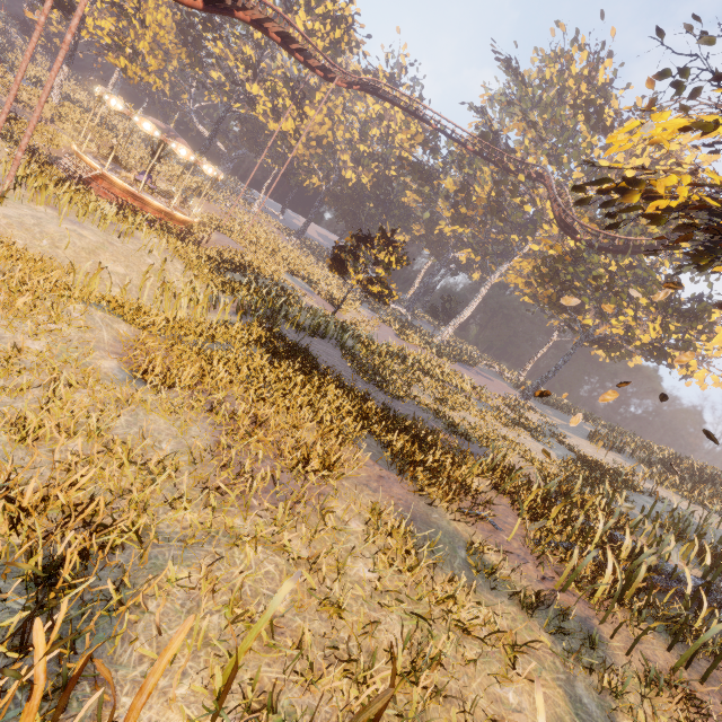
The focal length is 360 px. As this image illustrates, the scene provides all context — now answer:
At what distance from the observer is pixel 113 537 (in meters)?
3.24

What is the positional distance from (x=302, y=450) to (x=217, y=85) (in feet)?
215

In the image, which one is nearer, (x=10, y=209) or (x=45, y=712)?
(x=45, y=712)

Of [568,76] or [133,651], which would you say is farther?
[568,76]

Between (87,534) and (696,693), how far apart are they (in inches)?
318

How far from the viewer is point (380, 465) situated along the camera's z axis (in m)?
7.67

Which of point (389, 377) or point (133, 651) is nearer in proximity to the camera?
point (133, 651)

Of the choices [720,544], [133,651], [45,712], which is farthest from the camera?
[720,544]

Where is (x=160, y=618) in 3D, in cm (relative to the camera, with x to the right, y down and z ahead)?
(-170, 219, 306)

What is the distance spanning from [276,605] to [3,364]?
234 inches

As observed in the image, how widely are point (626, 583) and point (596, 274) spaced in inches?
956

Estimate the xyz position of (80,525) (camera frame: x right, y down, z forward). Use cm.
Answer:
(-278, 163, 358)

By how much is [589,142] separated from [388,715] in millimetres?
47291

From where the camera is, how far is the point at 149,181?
2445cm

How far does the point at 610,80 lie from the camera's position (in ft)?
149

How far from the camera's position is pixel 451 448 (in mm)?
10492

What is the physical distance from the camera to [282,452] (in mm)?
6191

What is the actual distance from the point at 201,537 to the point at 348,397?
6381mm

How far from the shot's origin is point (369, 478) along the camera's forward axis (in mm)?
6914

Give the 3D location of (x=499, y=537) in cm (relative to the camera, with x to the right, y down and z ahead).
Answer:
(268, 342, 700)

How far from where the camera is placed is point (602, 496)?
436 inches

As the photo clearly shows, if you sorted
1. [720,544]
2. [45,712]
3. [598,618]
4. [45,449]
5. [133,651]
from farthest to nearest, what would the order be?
1. [720,544]
2. [598,618]
3. [45,449]
4. [133,651]
5. [45,712]

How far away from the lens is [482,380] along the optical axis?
33.5 meters
